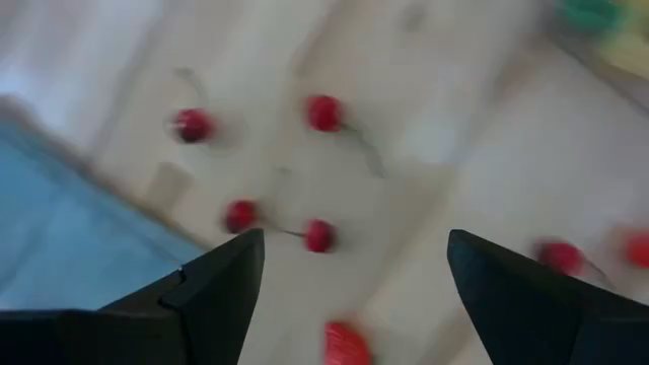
(1) how wide the small red cherry at <322, 104> is? In cm, please.
Solution: 2.0 centimetres.
(2) For this image, determine the depth of the small red berry at <560, 254>. In cm, please.
Solution: 19.2 centimetres.
(3) depth from camera for the small red cherry at <322, 104>
In cm, please.
Solution: 19.4 centimetres.
